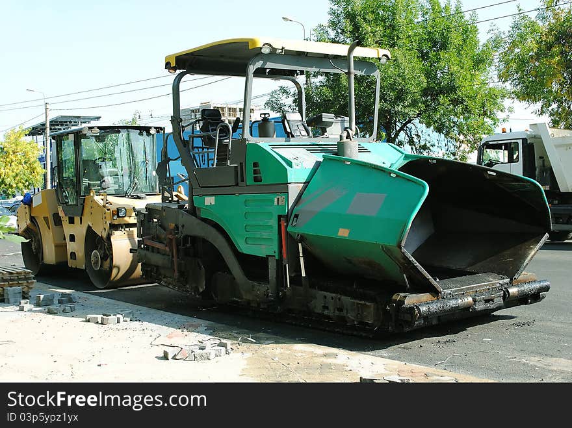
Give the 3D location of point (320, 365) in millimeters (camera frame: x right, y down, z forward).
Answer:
(281, 1253, 5645)

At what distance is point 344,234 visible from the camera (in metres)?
6.14

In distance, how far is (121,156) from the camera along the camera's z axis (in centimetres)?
1089

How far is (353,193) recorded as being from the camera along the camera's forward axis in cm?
619

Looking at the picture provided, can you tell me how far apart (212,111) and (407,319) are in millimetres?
3643

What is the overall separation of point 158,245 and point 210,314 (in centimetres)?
118

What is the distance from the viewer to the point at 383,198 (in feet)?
19.4

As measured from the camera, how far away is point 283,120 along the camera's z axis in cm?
816

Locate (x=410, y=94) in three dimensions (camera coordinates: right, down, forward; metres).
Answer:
(4.01, -3.86, 22.09)

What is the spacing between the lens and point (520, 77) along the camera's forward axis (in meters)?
20.9

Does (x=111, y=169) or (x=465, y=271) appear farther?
(x=111, y=169)

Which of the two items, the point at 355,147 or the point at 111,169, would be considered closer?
the point at 355,147

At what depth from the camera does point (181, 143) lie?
8.33 meters

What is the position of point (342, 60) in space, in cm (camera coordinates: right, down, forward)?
(66, -179, 795)

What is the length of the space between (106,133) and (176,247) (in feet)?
10.9

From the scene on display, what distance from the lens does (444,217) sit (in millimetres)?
7953

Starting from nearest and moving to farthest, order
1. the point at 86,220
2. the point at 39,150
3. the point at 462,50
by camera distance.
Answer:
the point at 86,220, the point at 462,50, the point at 39,150

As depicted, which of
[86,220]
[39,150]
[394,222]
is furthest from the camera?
[39,150]

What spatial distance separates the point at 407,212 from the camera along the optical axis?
5.68 m

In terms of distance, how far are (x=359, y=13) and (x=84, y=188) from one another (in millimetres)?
14728

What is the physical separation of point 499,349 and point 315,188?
2242 mm

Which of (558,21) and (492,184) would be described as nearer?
(492,184)

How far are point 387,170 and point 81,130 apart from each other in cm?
625
